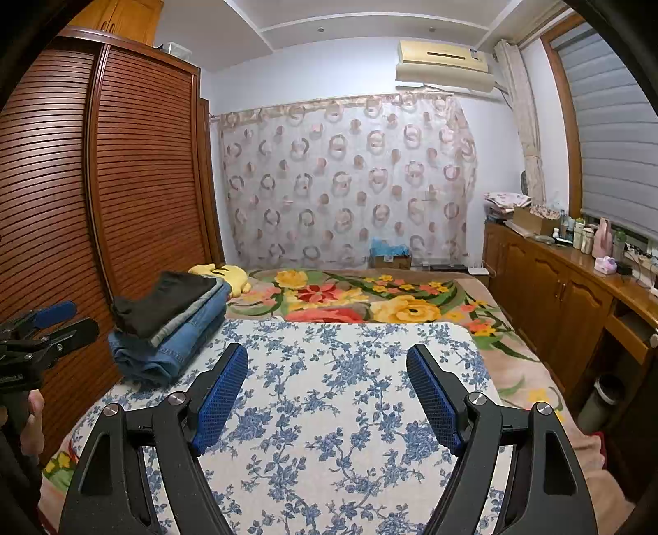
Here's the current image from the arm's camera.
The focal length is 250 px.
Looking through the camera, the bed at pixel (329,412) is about 0.3 m away.
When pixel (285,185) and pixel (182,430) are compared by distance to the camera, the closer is pixel (182,430).
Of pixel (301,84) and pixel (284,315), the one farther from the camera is pixel (301,84).
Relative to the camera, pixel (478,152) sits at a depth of 1.8 m.
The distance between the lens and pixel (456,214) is 2.0 m.
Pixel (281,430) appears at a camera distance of 0.3 m.
